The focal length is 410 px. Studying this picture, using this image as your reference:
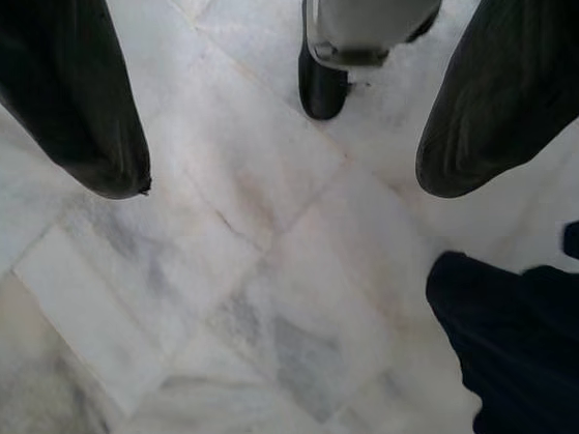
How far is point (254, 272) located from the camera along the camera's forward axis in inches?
25.68

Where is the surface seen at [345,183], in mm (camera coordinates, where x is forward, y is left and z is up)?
(635, -85, 50)

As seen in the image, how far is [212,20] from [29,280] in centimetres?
50.1

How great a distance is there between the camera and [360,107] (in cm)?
62.1

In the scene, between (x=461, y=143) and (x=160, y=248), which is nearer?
(x=461, y=143)

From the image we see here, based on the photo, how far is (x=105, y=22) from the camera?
91 millimetres

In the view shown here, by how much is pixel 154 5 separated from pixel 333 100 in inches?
11.62

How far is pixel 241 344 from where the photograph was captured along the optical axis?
664 millimetres

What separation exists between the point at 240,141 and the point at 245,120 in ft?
0.10

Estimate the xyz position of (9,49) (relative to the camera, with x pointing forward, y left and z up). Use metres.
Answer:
(0.086, 0.059, 0.035)

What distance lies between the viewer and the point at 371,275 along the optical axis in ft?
2.13

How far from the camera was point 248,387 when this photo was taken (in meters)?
0.67

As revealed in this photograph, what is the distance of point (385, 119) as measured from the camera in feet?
2.04

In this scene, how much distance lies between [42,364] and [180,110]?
1.569ft

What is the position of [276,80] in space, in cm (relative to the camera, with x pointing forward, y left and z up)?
(61.6, 2.0, 20.1)

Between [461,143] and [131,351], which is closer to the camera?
[461,143]

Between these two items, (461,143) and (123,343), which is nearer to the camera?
(461,143)

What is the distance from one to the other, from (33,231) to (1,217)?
5.7cm

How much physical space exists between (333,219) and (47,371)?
53.7cm

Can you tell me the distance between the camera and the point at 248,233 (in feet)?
2.12

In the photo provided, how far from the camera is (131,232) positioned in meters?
0.65
